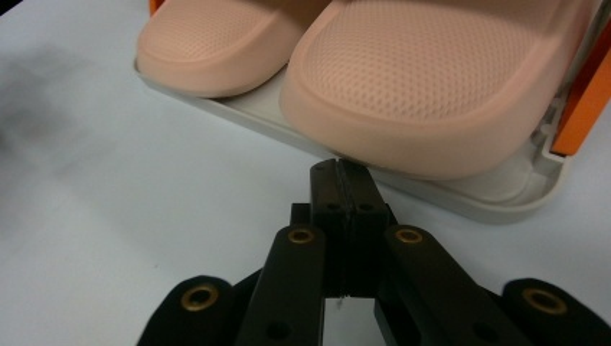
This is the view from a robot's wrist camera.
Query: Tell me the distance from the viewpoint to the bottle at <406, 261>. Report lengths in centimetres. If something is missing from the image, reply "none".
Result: none
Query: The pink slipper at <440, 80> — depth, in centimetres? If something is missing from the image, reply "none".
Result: 10.2cm.
